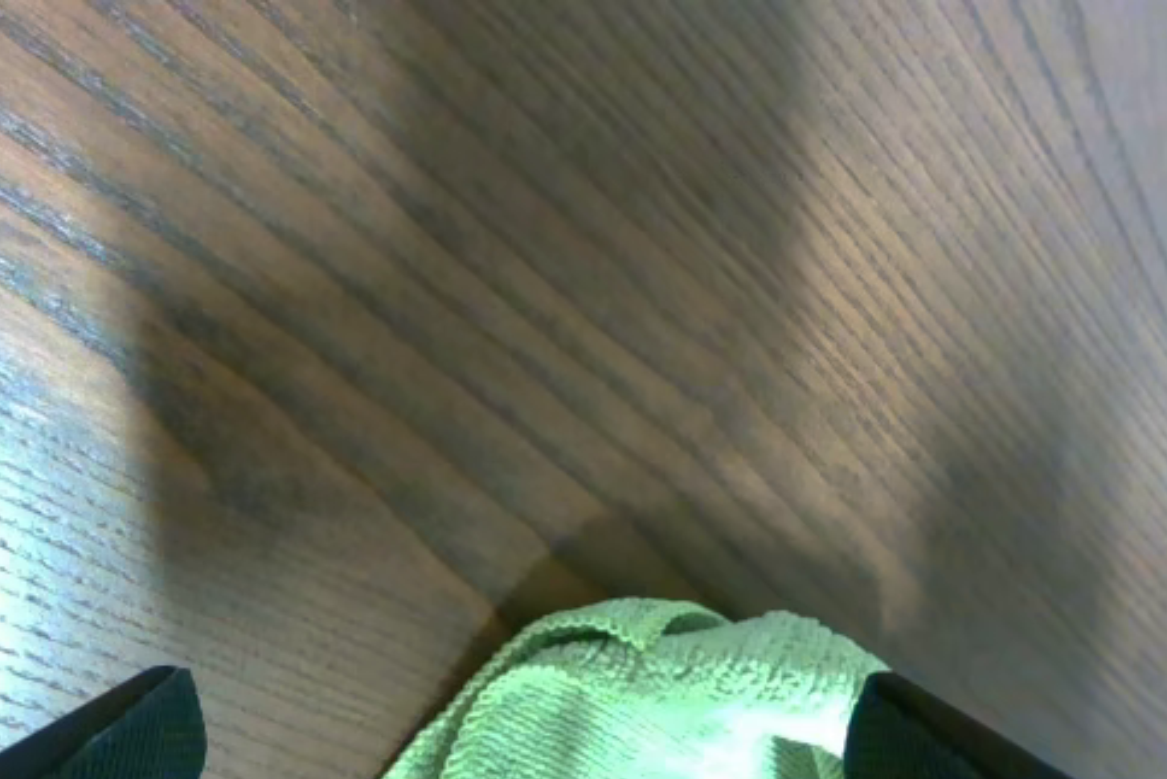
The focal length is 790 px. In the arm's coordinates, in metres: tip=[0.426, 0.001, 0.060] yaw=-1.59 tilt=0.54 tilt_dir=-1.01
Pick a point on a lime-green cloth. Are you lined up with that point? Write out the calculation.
Lime-green cloth: pixel (632, 746)
Spot straight below the gripper: (355, 548)
Offset right in the image ≈ 0.058 m
Offset up in the image ≈ -0.050 m
Image right, in the arm's axes = (cos(yaw), sin(yaw)) = (cos(-1.59), sin(-1.59)) = (-0.019, -1.000)
Image up, in the arm's axes = (-sin(yaw), cos(yaw)) = (1.000, -0.019)
Move = offset right · image right + offset up · image up = 0.058 · (-0.019, -1.000) + (-0.050) · (1.000, -0.019) = (-0.051, -0.057) m
New position = tip + move = (0.426, 0.001) + (-0.051, -0.057) = (0.375, -0.056) m
Distance to move = √((-0.051)² + (-0.057)²) = 0.076 m
Lined up (within 0.02 m)? 0.076 ≥ 0.02, so no
